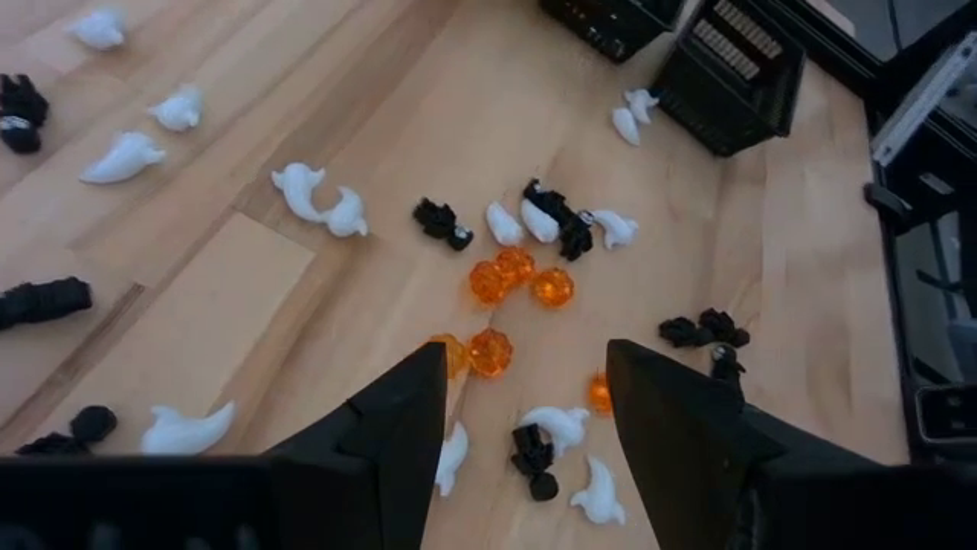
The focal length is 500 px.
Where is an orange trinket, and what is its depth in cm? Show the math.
Pixel: (490, 349)
Edges: (490, 329), (490, 378)
Apparent size = 378 - 329 = 49 px
True size ≈ 2.5 cm
Depth = focal length * true size / apparent size = 500 * 2.5 / 49 = 25.5 cm
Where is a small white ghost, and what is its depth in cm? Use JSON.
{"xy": [133, 153], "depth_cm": 21.5}
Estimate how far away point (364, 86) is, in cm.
29.3
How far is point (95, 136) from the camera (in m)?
0.220
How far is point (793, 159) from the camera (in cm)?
46.6
